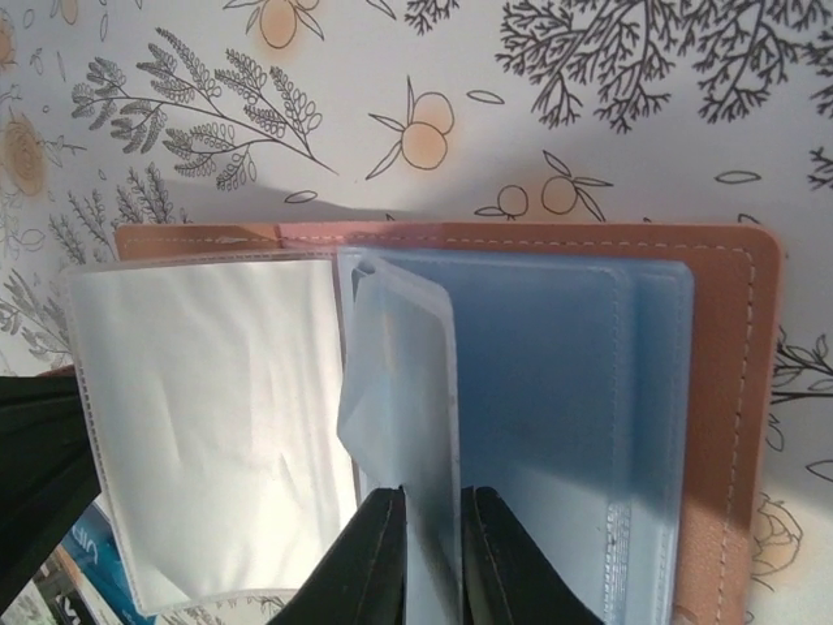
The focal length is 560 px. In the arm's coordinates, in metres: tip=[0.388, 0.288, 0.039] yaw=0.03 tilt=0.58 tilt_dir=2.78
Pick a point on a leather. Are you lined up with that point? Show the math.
Leather: at (732, 254)
Going straight down, the gripper lands at: (440, 516)
Offset right in the picture ≈ 0.038 m
Offset up in the picture ≈ 0.044 m
Picture right, in the arm's axes = (cos(yaw), sin(yaw)) = (cos(0.03), sin(0.03)) = (1.000, 0.030)
Picture up, in the arm's axes = (-sin(yaw), cos(yaw)) = (-0.030, 1.000)
Move = offset right · picture right + offset up · picture up = 0.038 · (1.000, 0.030) + 0.044 · (-0.030, 1.000) = (0.037, 0.045) m
Target = tip + move = (0.388, 0.288) + (0.037, 0.045) = (0.425, 0.333) m
Length of the move = √(0.037² + 0.045²) = 0.058 m
Lined up (within 0.02 m)? 0.058 ≥ 0.02, so no
